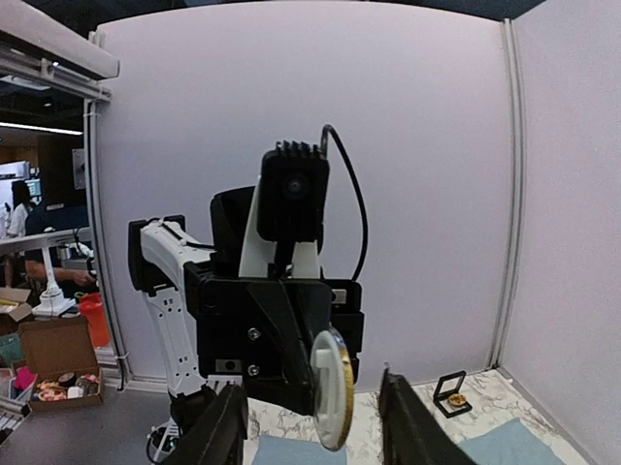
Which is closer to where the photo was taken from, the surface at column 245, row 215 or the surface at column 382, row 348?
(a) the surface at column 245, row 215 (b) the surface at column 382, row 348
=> (a)
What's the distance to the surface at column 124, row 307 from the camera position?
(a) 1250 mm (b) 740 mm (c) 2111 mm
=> (b)
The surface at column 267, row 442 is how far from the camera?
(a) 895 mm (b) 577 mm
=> (b)
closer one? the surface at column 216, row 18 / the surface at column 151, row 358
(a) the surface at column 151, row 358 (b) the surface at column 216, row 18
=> (b)
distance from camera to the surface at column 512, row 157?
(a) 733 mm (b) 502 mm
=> (a)
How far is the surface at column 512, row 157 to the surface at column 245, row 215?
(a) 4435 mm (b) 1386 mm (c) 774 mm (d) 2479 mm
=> (c)
